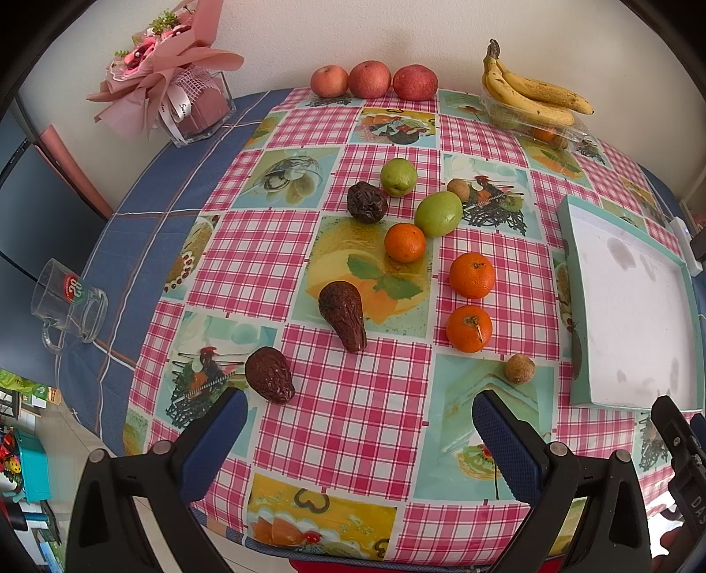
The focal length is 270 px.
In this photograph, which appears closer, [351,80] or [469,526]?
[469,526]

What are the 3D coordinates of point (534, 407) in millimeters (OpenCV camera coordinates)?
(146, 80, 178)

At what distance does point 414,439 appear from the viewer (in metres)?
0.180

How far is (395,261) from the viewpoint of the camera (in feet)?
0.787

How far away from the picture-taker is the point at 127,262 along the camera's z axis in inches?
11.24

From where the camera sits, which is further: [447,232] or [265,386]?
[447,232]

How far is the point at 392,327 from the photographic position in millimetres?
217

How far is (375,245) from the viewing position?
0.248 metres

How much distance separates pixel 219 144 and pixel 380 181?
1.031 feet

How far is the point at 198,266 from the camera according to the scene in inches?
10.32

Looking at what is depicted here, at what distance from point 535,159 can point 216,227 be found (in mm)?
433

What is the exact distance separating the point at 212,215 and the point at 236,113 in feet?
1.040

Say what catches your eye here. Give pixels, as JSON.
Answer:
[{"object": "glass vase", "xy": [185, 102]}, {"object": "glass mug", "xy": [66, 303]}]

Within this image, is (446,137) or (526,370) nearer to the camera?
(526,370)

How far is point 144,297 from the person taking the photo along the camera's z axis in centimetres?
25.6

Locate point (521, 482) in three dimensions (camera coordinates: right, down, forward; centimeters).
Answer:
(5.1, 5.4, 6.0)

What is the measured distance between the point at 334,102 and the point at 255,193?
24.3 cm

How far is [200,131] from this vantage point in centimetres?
36.9
